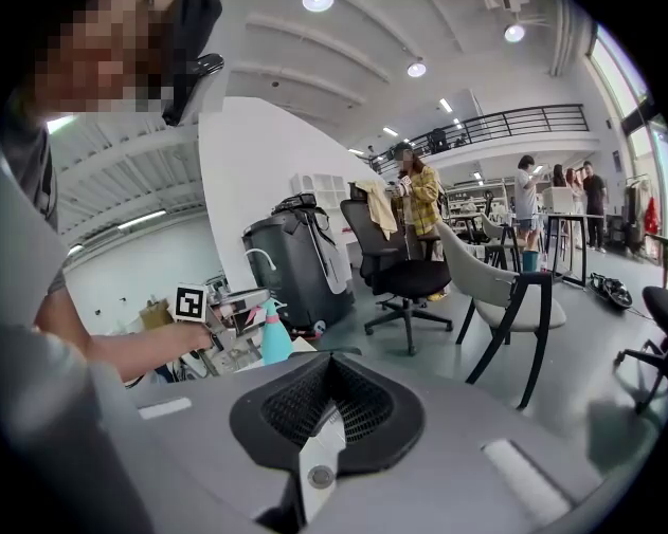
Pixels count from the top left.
**Is the spot at pixel (304, 205) more in the foreground than the spot at pixel (350, 371)? Return a boolean.**
False

**Calculate the distance from the bottle at (273, 336) to the spot at pixel (474, 334).**
1.24 metres.

**What's the extra depth of the spot at pixel (375, 131) beyond the spot at pixel (223, 196)?**
4.44 metres.

**Who is nearer to the camera, the spot at pixel (474, 334) or the bottle at (273, 336)?**
The bottle at (273, 336).

